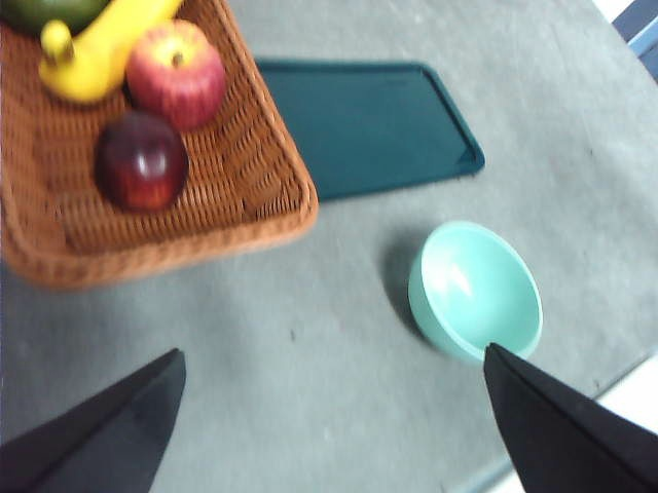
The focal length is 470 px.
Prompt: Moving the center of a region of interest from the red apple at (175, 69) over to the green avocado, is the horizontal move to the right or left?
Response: left

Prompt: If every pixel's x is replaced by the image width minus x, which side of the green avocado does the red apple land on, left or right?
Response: left

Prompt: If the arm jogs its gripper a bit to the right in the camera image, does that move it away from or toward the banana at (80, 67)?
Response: away from

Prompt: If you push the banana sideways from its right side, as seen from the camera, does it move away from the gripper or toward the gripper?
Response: away from the gripper

